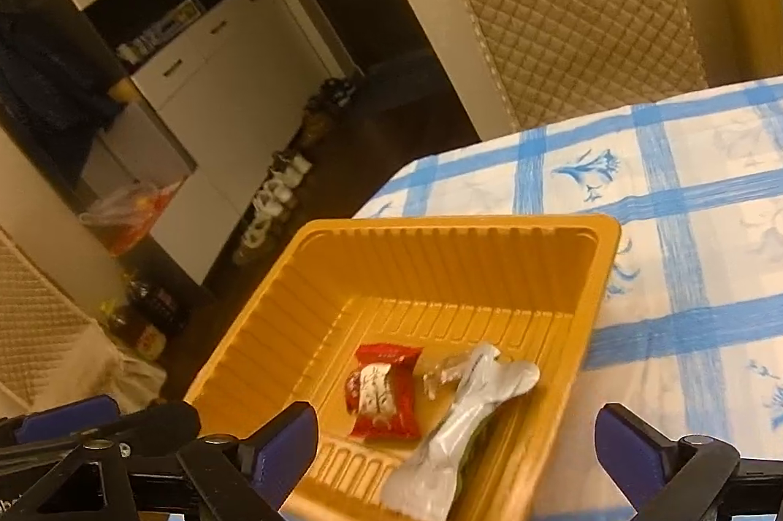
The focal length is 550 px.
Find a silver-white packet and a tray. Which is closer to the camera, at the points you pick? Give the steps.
Silver-white packet: pixel (459, 433), depth ≈ 29.9 cm
Tray: pixel (459, 229), depth ≈ 35.9 cm
Depths: 29.9 < 35.9
Closer: silver-white packet
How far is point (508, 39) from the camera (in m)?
1.009
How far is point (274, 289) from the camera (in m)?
0.415
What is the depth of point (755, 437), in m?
0.245
